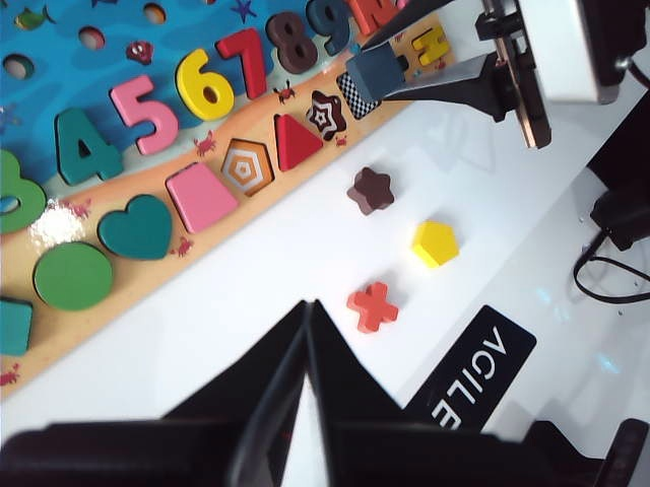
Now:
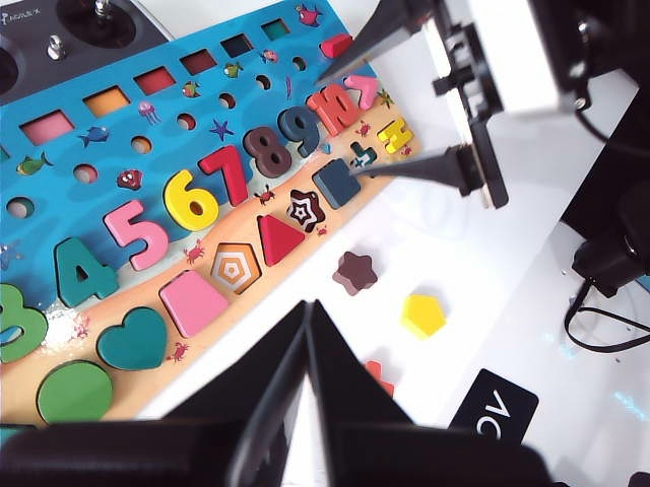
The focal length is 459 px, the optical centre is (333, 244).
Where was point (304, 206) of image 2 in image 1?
[325, 111]
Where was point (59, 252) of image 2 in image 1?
[60, 122]
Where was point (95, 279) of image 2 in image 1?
[99, 158]
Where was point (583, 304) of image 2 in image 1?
[595, 254]
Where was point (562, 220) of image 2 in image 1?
[588, 166]
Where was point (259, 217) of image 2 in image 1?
[276, 116]
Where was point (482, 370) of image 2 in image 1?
[485, 306]
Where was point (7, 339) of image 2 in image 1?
[4, 209]
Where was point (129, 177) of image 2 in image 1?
[139, 49]
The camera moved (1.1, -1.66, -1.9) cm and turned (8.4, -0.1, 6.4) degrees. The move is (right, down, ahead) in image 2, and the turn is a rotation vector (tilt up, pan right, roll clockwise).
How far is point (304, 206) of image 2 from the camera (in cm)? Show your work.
Match in image 1: (325, 111)
Lens distortion: small
Without the rotation = (325, 111) rotated by (-8.4, 0.1, -6.4) degrees = (315, 183)
Parallax in y = 183 − 206 = -23 px
Pixels from centre = 183 − 244 = -61 px
Depth = (focal length × move down − pixels from centre × move ahead) / parallax = (459 × (-1.66) − (-61) × (-1.9)) / (-23) = (-761.94 − 115.9) / (-23) = -877.84 / (-23) = 38.2 cm
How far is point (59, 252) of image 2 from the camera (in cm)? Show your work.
Match in image 1: (60, 122)
Lens distortion: small
Without the rotation = (60, 122) rotated by (-8.4, 0.1, -6.4) degrees = (59, 222)
Parallax in y = 222 − 252 = -30 px
Pixels from centre = 222 − 244 = -22 px
Depth = (focal length × move down − pixels from centre × move ahead) / parallax = (459 × (-1.66) − (-22) × (-1.9)) / (-30) = (-761.94 − 41.8) / (-30) = -803.74 / (-30) = 26.8 cm
